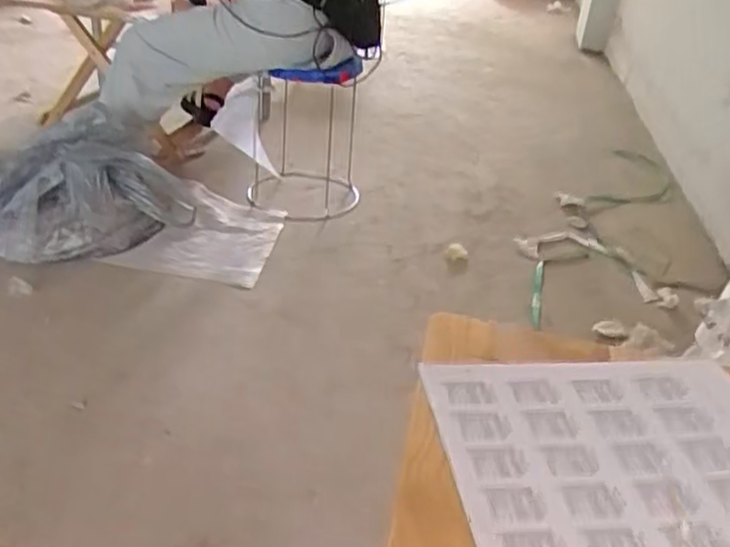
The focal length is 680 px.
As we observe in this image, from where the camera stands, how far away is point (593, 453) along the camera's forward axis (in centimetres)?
55.5

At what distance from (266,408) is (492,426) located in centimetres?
76.5

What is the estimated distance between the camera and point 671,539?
0.494 m

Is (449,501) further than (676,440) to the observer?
No

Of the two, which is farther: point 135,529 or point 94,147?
point 94,147

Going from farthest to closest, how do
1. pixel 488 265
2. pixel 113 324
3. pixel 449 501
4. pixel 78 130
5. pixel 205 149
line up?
1. pixel 205 149
2. pixel 488 265
3. pixel 78 130
4. pixel 113 324
5. pixel 449 501

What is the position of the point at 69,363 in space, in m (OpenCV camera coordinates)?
(-0.619, 0.189, 1.386)

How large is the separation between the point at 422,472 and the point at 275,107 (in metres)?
2.077

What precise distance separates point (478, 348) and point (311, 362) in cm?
75.9

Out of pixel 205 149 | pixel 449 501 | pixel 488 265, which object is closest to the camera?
pixel 449 501

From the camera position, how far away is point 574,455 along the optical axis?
21.66 inches

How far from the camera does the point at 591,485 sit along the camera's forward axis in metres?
0.529

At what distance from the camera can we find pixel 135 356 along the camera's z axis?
1.392 m

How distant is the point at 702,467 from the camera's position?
55.1cm

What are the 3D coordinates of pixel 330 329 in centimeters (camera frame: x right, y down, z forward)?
(-8.1, 13.0, 155.8)

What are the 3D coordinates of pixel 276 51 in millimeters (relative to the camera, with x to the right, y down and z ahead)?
(-196, -490, 1487)

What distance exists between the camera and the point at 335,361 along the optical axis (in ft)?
4.743

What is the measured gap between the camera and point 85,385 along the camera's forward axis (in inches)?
51.89

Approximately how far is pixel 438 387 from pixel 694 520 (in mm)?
214

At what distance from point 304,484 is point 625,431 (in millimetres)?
665

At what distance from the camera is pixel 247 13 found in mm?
1486

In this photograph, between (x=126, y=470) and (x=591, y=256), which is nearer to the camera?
(x=126, y=470)

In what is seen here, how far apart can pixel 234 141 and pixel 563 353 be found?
1401 mm
